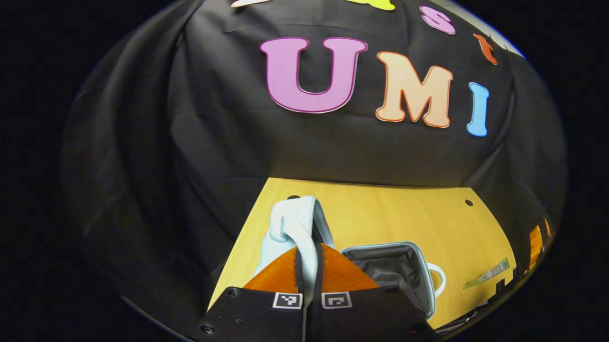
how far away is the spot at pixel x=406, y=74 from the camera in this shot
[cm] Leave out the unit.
39.4
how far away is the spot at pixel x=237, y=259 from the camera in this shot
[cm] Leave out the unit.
37.2
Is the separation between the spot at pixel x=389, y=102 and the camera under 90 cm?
yes
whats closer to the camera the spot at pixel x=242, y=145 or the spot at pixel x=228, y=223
spot at pixel x=242, y=145
